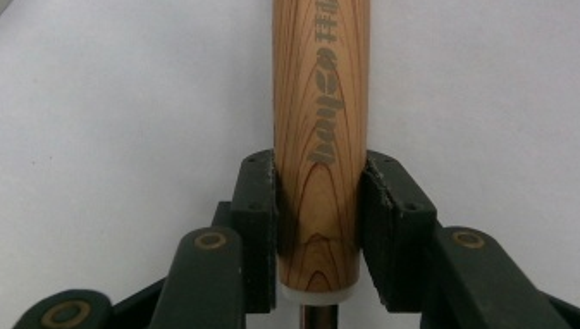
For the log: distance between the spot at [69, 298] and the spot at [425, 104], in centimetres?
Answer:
9.0 cm
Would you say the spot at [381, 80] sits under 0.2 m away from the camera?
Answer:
yes
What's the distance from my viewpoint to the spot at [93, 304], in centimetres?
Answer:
5.9 cm
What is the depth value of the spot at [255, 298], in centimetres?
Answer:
7.7 cm
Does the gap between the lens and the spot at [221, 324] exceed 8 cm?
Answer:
no
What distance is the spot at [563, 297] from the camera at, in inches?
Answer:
4.2 in
